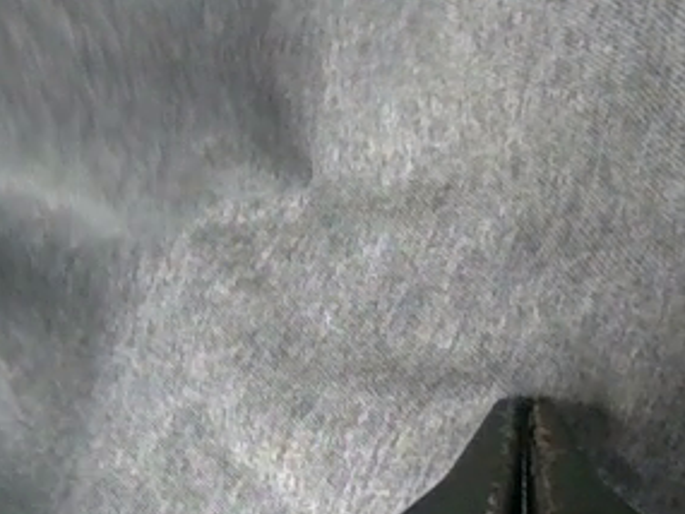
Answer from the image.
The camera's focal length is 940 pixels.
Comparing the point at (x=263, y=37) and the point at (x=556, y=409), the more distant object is the point at (x=263, y=37).
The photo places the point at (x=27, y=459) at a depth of 20.9 cm.
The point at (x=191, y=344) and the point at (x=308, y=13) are 6.8 cm apart.
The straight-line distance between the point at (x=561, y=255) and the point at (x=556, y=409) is 2.6 cm.
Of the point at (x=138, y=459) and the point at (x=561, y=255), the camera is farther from the point at (x=138, y=459).
